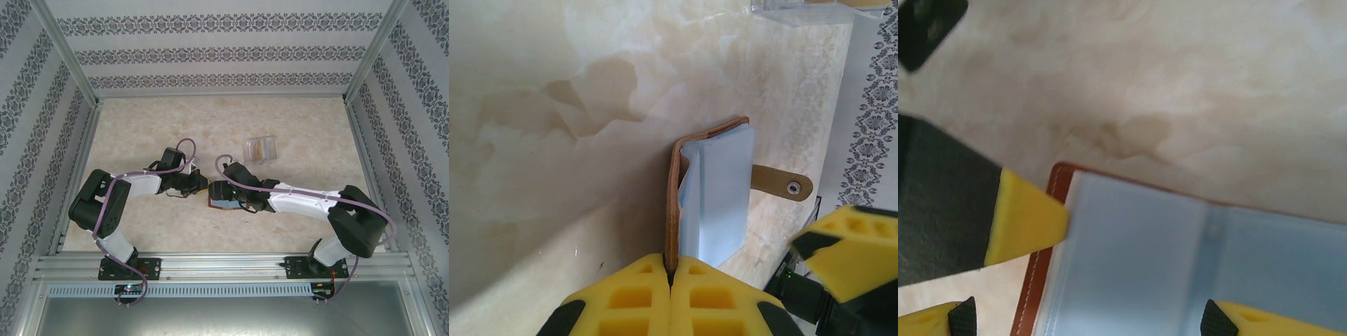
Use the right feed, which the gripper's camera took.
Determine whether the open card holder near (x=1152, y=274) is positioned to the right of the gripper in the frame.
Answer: Yes.
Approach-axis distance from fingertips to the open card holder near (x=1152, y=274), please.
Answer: 1.7 in.
